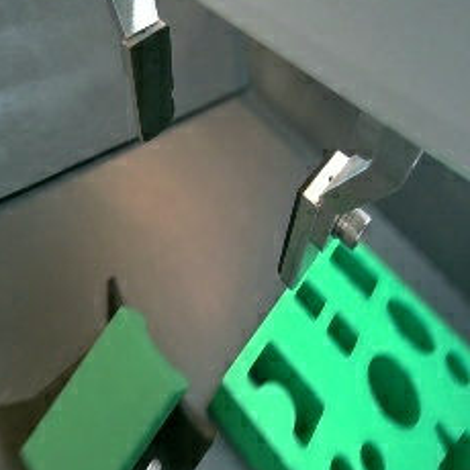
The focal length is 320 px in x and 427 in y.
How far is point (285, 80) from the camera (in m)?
0.551
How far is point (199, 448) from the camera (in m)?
0.233
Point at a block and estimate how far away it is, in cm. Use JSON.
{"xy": [121, 393], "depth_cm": 20.6}
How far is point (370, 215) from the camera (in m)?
0.480
